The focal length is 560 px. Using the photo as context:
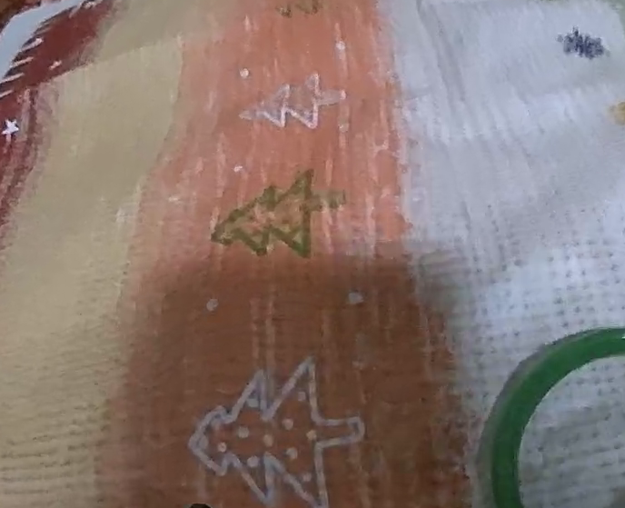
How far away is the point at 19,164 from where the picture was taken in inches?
10.17

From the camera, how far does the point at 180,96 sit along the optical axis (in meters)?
0.246

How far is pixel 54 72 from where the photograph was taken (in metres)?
0.325

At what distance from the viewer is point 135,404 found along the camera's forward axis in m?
0.147

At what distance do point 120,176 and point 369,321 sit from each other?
0.130m

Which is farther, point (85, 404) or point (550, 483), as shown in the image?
point (85, 404)

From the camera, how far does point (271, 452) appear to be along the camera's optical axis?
0.129 m

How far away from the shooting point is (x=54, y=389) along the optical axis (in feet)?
0.523

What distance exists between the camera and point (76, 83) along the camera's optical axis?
293 mm

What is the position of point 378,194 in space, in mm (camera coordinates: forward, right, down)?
(175, 20, -19)

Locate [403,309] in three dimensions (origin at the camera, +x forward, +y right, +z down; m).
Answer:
(0.146, 0.024, 0.015)

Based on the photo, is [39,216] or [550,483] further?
[39,216]

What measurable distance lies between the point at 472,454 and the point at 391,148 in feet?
0.358

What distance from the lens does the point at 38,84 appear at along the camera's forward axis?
31.8 centimetres

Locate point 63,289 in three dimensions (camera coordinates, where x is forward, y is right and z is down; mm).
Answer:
(187, -90, 9)

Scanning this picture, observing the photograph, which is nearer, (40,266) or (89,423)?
(89,423)

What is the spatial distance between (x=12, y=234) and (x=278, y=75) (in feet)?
0.436

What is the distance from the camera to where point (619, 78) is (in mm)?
196

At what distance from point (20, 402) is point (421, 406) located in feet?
0.420

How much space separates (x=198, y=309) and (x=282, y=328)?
0.093 feet

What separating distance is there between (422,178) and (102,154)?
0.144 m

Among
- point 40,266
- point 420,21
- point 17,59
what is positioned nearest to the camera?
point 40,266

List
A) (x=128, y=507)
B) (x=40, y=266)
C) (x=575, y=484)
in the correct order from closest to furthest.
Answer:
(x=575, y=484)
(x=128, y=507)
(x=40, y=266)
